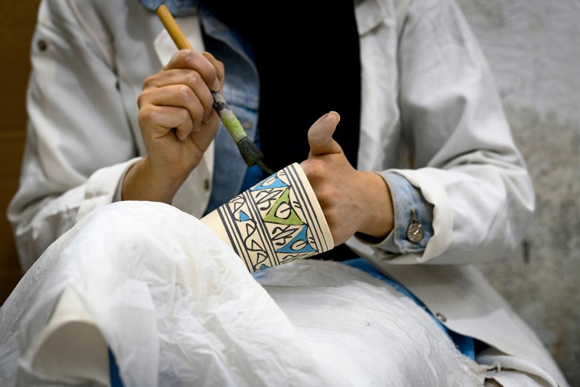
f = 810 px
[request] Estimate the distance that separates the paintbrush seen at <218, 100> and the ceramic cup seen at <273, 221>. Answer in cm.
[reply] 13.9
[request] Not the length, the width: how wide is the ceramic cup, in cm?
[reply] 8.5
